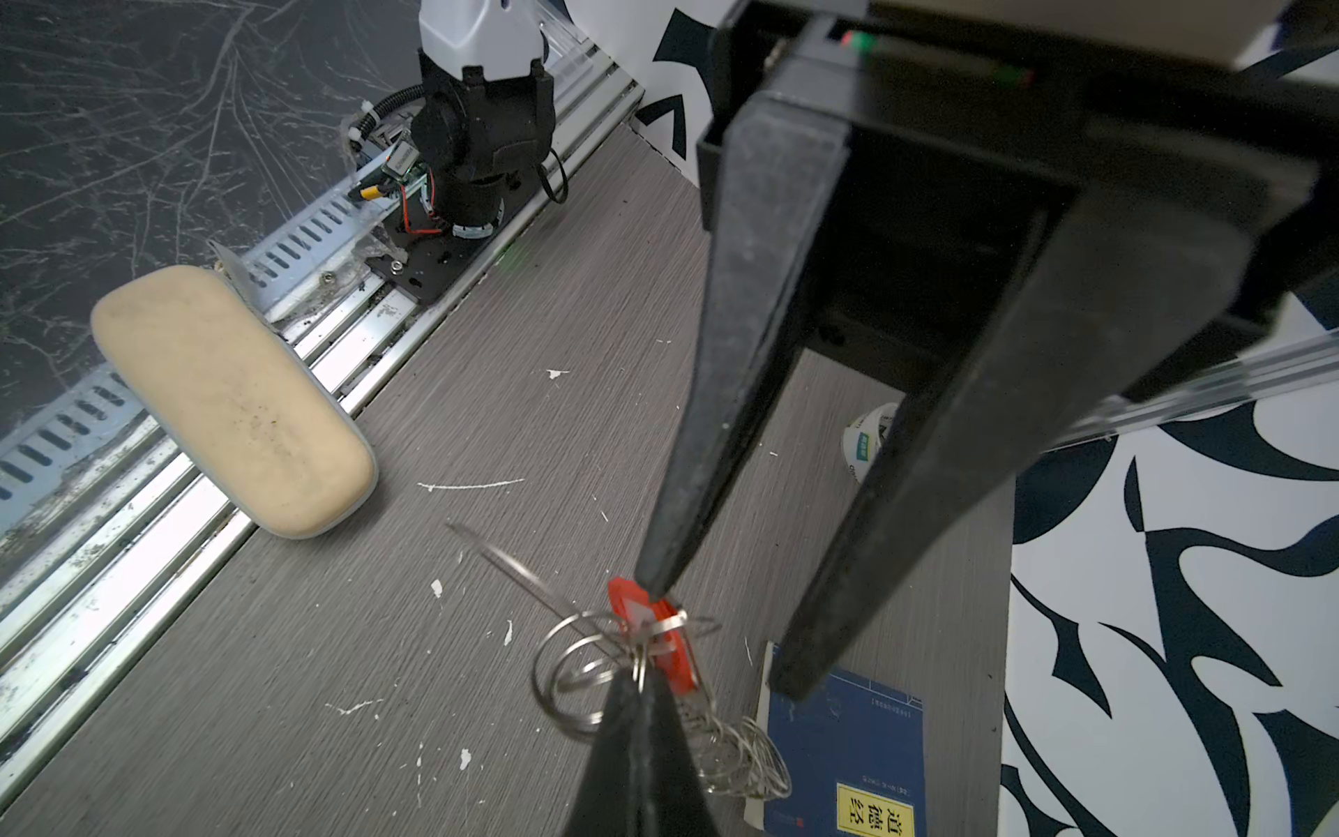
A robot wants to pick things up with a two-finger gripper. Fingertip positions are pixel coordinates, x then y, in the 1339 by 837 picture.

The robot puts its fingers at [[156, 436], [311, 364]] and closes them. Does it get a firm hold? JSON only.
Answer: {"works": true}

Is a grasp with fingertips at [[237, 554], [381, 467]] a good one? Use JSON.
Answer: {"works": false, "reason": "off_balance"}

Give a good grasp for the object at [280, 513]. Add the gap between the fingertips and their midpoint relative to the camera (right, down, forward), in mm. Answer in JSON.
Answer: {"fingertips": [[161, 443], [316, 371]], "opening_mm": 90, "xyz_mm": [-257, -12, 307]}

